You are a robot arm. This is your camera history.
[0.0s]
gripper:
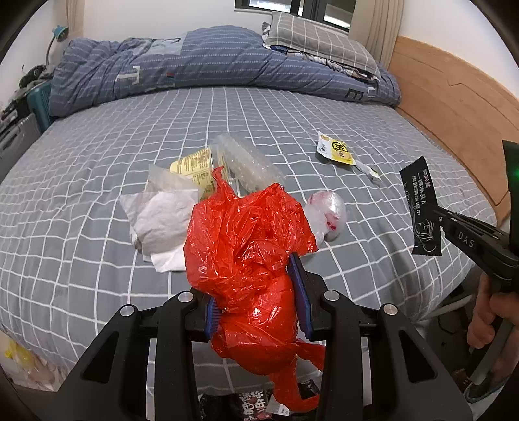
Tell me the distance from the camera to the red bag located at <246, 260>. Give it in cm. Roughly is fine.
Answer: Close to 10 centimeters.
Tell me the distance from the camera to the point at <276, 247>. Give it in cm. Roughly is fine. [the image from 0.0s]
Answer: Roughly 11 centimeters.
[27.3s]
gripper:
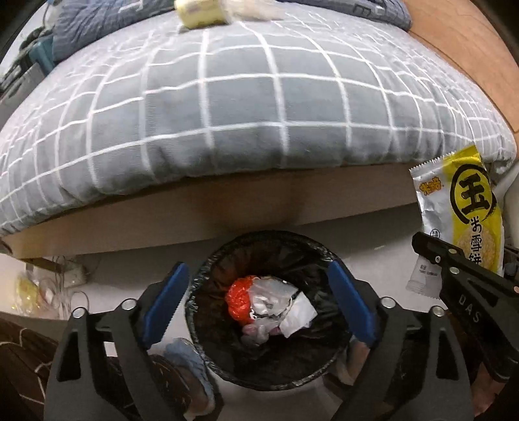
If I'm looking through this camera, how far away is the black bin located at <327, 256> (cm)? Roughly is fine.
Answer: Estimated at 32 centimeters.
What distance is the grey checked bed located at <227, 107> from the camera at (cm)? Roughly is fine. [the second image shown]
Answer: 11 centimeters or so.
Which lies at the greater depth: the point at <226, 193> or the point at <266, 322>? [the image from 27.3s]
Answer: The point at <266, 322> is further.
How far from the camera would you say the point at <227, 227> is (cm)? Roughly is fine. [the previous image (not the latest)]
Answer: The depth is 11 centimeters.
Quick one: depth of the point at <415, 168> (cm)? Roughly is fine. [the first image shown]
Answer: Roughly 19 centimeters.
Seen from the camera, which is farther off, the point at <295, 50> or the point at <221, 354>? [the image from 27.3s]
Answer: the point at <221, 354>
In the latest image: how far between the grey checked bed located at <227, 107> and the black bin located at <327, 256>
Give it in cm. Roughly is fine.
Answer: They're about 28 centimeters apart.
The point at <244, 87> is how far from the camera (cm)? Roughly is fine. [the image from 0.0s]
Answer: About 77 centimeters.
